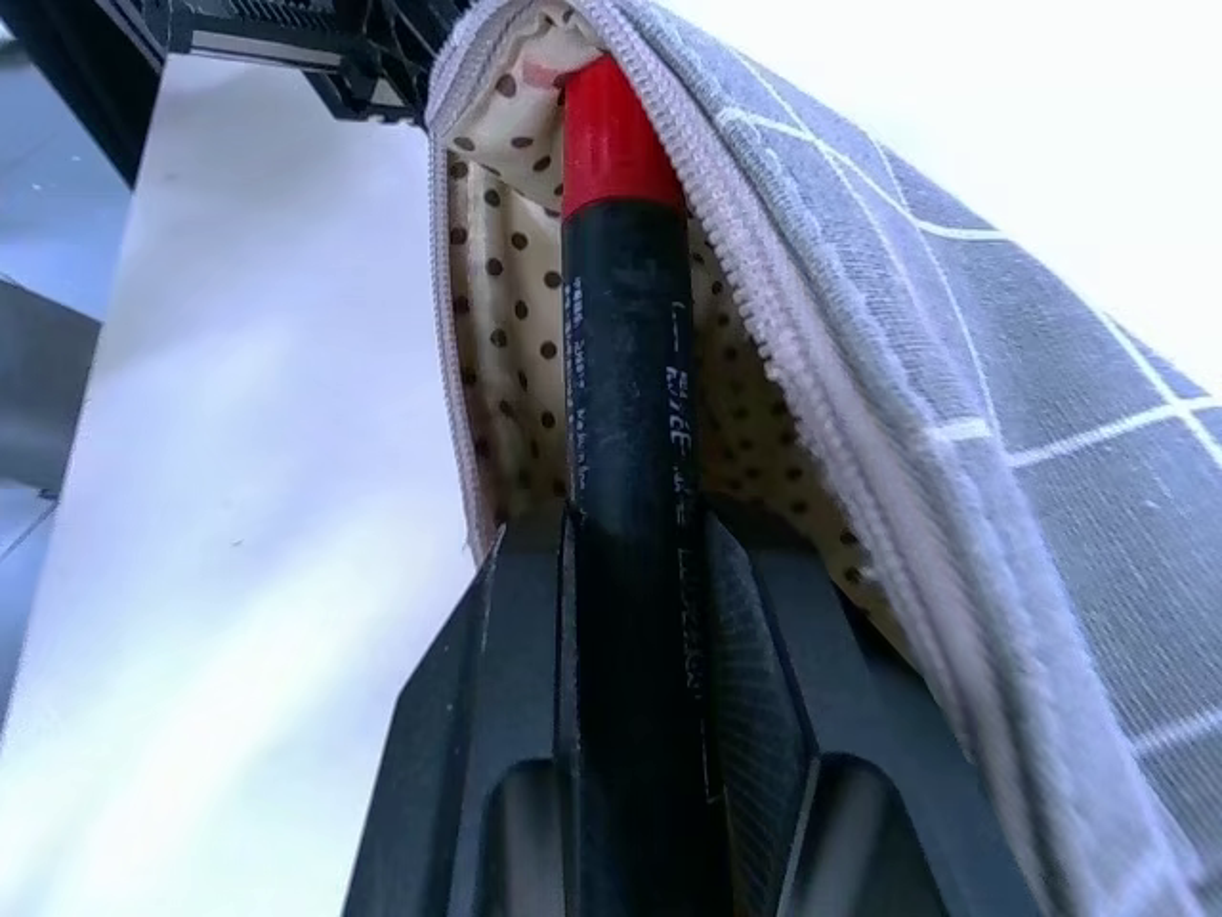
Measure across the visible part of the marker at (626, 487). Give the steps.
True span ≈ 1.6 cm
Opposite edges: (572, 490), (698, 485)
Apparent span = √((698 - 572)² + (490 - 485)²) = 126 px
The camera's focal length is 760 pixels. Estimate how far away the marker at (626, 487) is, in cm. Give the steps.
Depth = focal length × true span / apparent span = 760 × 1.6 / 126 = 9.7 cm
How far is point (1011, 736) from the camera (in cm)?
6.4
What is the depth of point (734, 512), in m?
0.091
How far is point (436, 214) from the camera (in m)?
0.119
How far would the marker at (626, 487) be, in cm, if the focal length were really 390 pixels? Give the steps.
Depth = focal length × true span / apparent span = 390 × 1.6 / 126 = 5.0 cm
